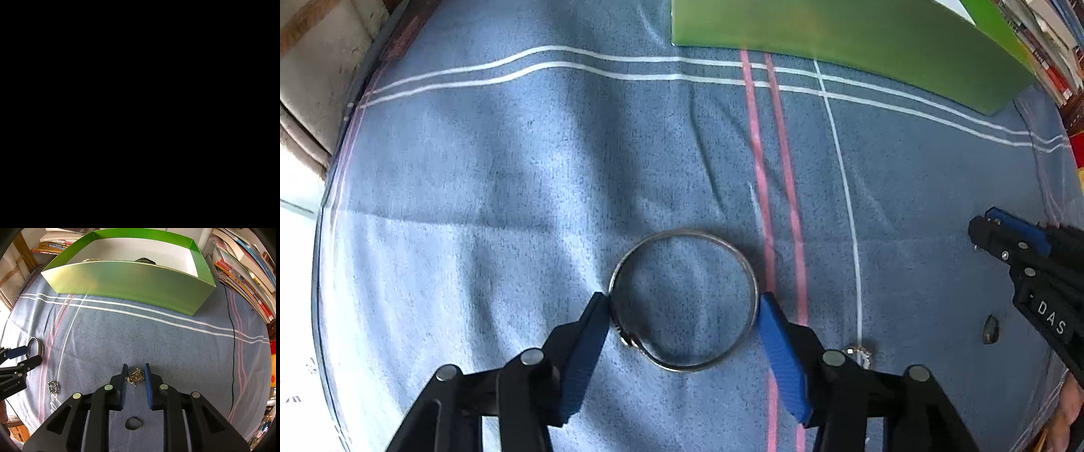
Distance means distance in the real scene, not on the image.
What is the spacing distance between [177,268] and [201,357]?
196 millimetres

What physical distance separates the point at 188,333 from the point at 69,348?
0.181 m

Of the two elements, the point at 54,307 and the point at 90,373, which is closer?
the point at 90,373

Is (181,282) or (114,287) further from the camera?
(114,287)

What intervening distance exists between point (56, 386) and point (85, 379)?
59 mm

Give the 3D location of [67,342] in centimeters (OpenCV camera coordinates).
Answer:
(-10.8, 0.4, 14.0)

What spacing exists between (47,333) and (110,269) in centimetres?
15.9

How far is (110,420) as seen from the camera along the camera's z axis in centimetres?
10.8

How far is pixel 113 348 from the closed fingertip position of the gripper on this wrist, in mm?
41

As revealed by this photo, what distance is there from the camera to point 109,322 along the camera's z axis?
15.0cm

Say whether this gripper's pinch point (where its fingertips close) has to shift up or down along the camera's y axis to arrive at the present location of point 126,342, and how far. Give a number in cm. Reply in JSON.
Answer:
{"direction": "up", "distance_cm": 3.3}

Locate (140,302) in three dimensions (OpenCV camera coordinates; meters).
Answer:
(0.007, -0.059, 0.160)

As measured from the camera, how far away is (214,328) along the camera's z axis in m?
0.147

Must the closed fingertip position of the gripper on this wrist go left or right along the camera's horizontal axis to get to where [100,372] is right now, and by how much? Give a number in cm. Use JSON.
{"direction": "left", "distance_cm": 4.9}

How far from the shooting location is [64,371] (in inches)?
4.98

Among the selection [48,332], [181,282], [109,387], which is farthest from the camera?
[48,332]

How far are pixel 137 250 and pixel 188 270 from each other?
0.140 metres

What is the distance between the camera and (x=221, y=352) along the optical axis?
0.443 feet

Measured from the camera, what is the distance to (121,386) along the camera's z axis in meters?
0.079

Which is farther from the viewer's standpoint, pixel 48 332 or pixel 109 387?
pixel 48 332

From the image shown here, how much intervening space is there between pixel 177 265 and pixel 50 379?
0.343 meters

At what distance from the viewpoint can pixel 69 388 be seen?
11.9 cm

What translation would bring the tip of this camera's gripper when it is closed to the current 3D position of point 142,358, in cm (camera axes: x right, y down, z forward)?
(0.6, -1.3, 0.5)

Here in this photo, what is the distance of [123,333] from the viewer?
14.4cm

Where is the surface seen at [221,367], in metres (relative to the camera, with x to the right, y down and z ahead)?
(0.138, 0.044, 0.128)

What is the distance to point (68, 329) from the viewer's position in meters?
0.147

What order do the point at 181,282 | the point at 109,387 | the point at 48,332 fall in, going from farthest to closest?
the point at 48,332
the point at 181,282
the point at 109,387
